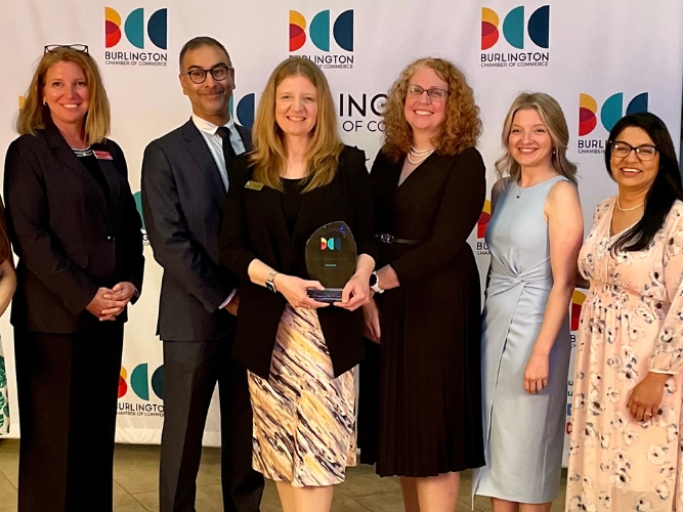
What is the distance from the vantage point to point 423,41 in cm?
437

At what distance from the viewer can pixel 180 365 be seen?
3280 millimetres

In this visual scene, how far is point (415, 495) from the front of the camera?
10.6ft

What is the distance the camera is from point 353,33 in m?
4.41

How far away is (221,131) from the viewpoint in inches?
130

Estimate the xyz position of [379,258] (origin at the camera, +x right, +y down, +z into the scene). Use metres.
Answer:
(0.12, 0.01, 2.99)

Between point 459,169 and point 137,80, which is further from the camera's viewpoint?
point 137,80

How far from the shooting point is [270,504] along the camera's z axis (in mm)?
4072

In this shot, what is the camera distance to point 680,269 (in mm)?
2694

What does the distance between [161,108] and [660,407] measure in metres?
2.82

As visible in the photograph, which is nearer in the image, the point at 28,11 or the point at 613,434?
the point at 613,434

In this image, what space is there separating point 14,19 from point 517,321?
2997 mm

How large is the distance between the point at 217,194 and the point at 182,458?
0.96 m

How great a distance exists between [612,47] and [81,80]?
2472mm

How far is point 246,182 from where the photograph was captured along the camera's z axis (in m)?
2.89

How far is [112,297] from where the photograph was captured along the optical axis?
120 inches

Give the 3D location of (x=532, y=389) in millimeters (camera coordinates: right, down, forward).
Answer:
(624, 436, 2970)

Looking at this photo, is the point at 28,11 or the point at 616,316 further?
the point at 28,11

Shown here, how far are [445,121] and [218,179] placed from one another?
0.84 metres

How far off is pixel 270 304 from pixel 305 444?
45cm

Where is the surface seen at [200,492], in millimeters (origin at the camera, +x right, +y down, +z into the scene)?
(-667, 1113, 4259)
